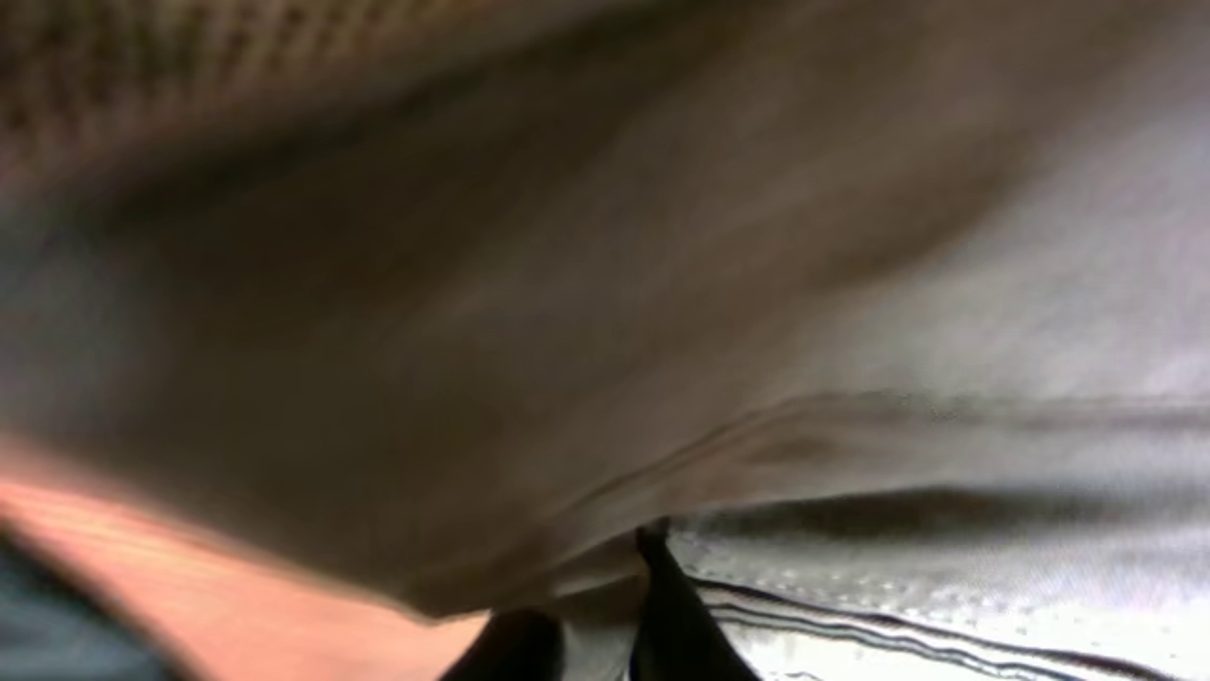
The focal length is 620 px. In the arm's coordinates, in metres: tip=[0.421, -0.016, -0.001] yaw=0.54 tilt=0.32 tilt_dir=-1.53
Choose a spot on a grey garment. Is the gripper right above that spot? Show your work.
Grey garment: pixel (766, 252)
Spot straight below the gripper: (613, 495)
Offset right in the picture: about 0.017 m
Offset up in the picture: about 0.047 m
Picture right, in the arm's axes = (cos(yaw), sin(yaw)) = (cos(0.54), sin(0.54)) = (0.858, 0.514)
Picture up, in the arm's axes = (-sin(yaw), cos(yaw)) = (-0.514, 0.858)
Move = offset right * picture right + offset up * picture up = 0.017 * (0.858, 0.514) + 0.047 * (-0.514, 0.858) = (-0.010, 0.049) m
New position = tip + move = (0.421, -0.016) + (-0.010, 0.049) = (0.411, 0.033) m
Length of the move = sqrt((-0.010)^2 + 0.049^2) = 0.050 m
Lined up (within 0.02 m)? 0.050 >= 0.02, so no
